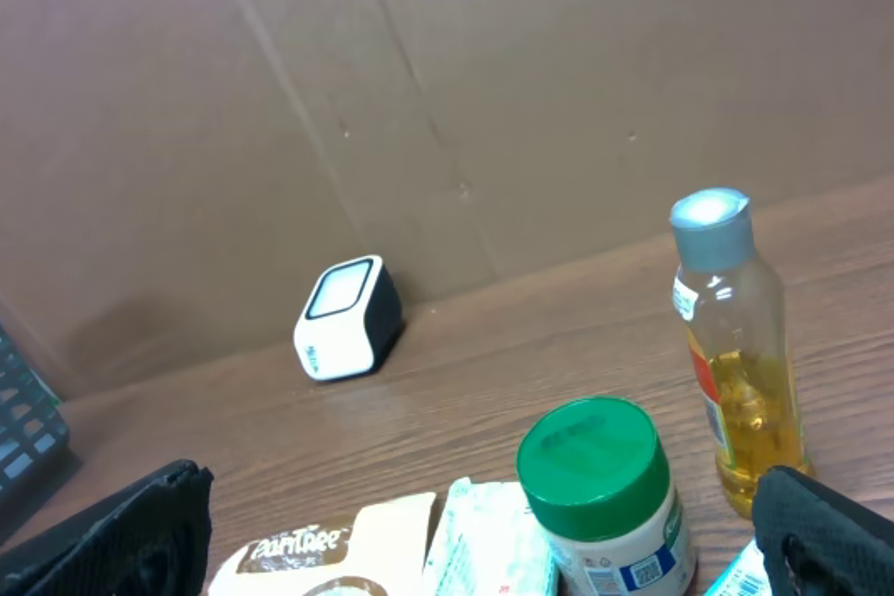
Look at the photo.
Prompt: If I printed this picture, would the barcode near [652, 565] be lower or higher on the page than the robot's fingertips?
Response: The barcode near [652, 565] is lower in the picture.

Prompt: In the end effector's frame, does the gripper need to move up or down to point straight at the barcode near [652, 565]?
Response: Move down.

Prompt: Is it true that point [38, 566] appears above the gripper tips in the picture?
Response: No.

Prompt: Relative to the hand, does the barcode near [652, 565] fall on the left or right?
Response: Hmm, right.

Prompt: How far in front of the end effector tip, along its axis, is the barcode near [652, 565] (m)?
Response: 0.091m from the fingertips.

